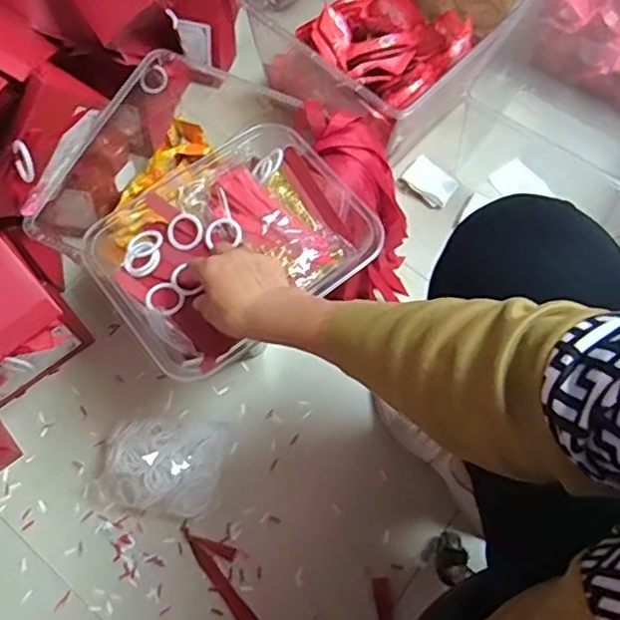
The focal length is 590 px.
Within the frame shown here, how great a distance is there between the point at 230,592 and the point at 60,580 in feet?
0.660

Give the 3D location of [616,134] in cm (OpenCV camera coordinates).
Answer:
(50.9, -29.2, 98.5)

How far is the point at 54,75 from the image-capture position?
26.16 inches

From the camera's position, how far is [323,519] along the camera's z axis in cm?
73.9

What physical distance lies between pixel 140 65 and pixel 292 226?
316 mm

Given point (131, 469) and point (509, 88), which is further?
point (509, 88)

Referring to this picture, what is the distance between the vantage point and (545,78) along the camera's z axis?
38.98 inches

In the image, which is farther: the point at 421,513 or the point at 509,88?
the point at 509,88

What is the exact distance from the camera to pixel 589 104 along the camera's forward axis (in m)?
0.985

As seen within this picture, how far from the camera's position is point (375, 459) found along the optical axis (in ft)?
2.468

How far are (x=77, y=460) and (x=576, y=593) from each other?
2.096 ft

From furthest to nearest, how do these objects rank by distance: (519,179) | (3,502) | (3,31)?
(519,179) → (3,502) → (3,31)

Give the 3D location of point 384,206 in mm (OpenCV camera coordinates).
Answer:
(92, -128, 735)

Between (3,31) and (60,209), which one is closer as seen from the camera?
(3,31)

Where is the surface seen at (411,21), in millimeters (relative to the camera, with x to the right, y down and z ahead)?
(160, -457, 938)

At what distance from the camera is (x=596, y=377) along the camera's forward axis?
0.882 feet

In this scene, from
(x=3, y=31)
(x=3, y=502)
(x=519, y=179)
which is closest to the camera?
(x=3, y=31)

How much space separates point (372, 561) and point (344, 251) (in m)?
0.381

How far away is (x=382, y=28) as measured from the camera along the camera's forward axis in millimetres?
963

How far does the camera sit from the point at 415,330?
14.54 inches

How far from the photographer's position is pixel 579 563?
291 mm

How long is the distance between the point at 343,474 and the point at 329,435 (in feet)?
0.172

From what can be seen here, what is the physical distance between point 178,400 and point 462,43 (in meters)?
0.648
